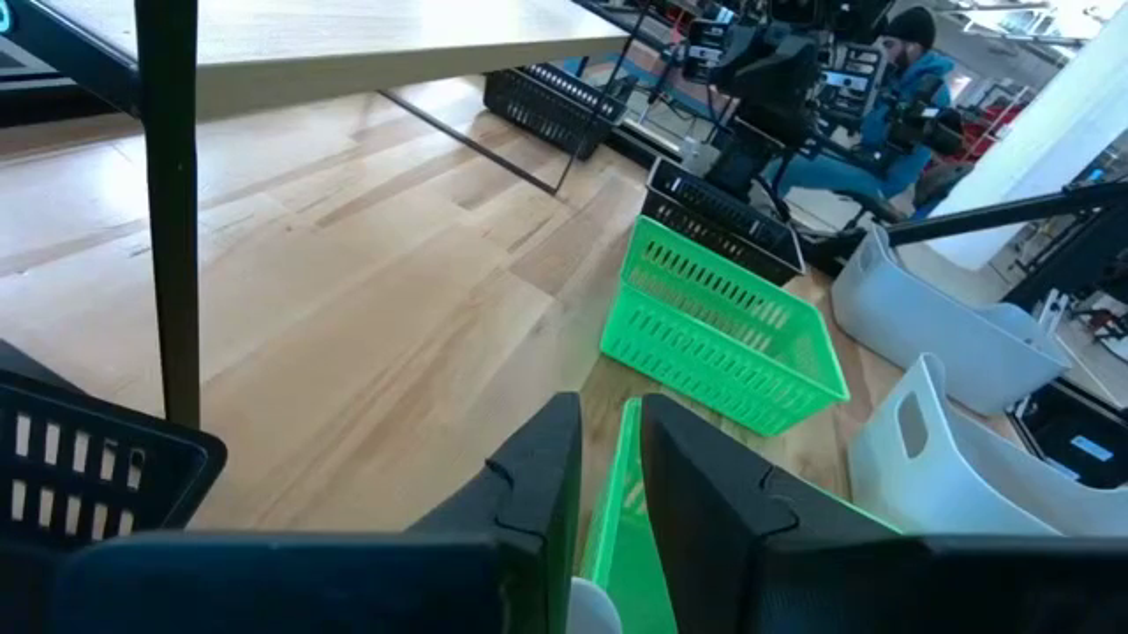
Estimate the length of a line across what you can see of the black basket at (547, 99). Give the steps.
Physical span ≈ 7.6 cm
Opposite edges: (535, 133), (565, 72)
Apparent span = √((565 − 535)² + (133 − 72)²) = 68 px
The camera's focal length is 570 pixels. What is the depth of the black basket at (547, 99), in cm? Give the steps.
Depth = focal length × physical span / apparent span = 570 × 7.6 / 68 = 63.7 cm
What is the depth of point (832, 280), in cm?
68.7
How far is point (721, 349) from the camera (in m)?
0.331
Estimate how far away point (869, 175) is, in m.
1.664
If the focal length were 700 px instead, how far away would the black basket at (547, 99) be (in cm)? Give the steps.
Depth = focal length × physical span / apparent span = 700 × 7.6 / 68 = 78.2 cm
